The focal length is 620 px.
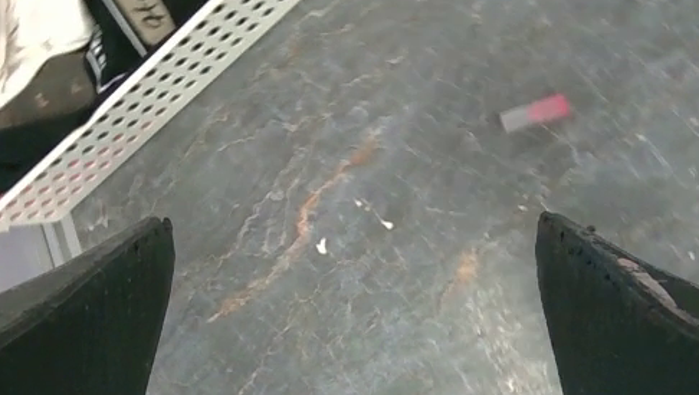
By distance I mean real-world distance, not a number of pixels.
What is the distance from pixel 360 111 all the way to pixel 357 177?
4.4 cm

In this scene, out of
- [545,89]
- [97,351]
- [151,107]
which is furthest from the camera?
[151,107]

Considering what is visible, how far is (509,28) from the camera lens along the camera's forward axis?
15.04 inches

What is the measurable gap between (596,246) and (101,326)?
3.58 inches

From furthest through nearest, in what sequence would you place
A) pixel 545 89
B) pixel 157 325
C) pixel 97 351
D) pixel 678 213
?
pixel 545 89
pixel 678 213
pixel 157 325
pixel 97 351

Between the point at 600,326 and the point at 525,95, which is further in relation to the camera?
the point at 525,95

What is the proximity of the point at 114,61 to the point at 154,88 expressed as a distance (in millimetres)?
31

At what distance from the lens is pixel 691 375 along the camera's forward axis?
0.080m

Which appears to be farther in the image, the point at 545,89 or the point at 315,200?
the point at 315,200

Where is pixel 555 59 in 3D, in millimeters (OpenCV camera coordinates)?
(126, -85, 373)

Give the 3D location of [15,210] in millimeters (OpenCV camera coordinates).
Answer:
(-224, 8, 421)

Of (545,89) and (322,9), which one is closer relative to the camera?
(545,89)

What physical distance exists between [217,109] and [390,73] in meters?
0.129

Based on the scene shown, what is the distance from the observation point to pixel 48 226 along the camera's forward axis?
0.489 metres

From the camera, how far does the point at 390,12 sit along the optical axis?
406 millimetres

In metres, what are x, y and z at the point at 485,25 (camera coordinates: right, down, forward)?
(0.086, -0.110, 0.387)

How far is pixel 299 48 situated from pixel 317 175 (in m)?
0.090

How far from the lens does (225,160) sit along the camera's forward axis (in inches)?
17.41

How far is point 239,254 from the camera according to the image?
43.7 centimetres

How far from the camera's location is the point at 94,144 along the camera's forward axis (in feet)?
1.355

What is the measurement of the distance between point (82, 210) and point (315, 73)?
0.694 feet

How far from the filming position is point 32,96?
1.278ft

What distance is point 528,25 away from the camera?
0.378 metres
